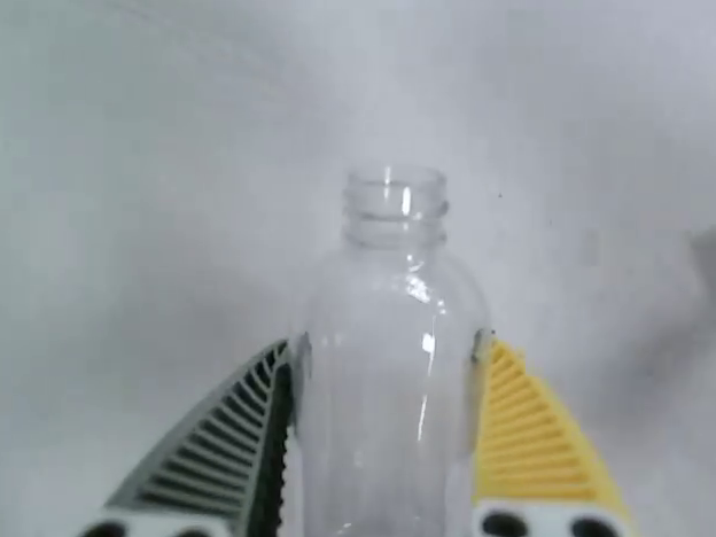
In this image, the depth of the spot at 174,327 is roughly 231mm.
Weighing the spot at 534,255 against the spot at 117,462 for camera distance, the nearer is the spot at 534,255.
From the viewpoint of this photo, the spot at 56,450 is 244mm away.
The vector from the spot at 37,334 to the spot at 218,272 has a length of 91mm.
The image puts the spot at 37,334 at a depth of 238mm.
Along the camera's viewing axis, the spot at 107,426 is 240mm out.
